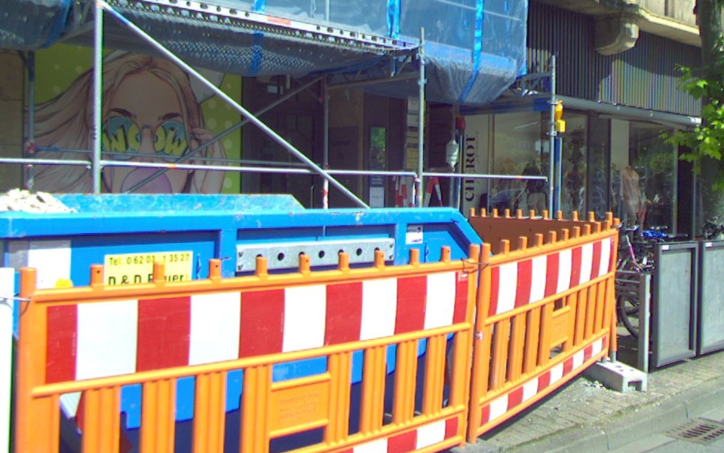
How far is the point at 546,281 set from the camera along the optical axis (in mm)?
4680

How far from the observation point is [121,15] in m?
5.53

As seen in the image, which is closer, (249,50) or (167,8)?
(167,8)

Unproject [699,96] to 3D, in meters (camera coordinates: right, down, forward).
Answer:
(4.31, -1.61, 9.47)

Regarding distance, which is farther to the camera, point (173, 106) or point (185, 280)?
point (173, 106)

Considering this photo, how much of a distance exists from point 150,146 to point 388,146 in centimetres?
328

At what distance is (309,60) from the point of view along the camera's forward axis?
674 centimetres

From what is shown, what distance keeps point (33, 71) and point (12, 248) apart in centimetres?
493

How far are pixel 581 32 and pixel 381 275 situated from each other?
993 cm

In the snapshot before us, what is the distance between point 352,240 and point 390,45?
3.29m

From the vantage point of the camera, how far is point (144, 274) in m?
3.29

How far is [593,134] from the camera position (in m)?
13.0

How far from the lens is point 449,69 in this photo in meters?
7.87

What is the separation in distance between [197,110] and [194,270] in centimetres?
509

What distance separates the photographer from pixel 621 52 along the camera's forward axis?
13418 mm

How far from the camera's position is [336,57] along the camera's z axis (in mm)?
6934

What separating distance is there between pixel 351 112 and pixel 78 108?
11.8 feet

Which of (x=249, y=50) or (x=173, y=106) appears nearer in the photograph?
(x=249, y=50)

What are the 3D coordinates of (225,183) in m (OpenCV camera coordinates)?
(-1.57, -0.49, 8.64)

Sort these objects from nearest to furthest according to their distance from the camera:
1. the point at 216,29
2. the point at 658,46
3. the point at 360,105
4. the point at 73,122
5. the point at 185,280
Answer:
the point at 185,280, the point at 216,29, the point at 73,122, the point at 360,105, the point at 658,46

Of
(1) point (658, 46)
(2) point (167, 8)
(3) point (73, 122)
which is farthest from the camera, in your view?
(1) point (658, 46)

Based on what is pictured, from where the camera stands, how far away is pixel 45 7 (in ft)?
17.2

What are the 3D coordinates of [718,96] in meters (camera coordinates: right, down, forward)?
(4.68, -1.65, 9.72)
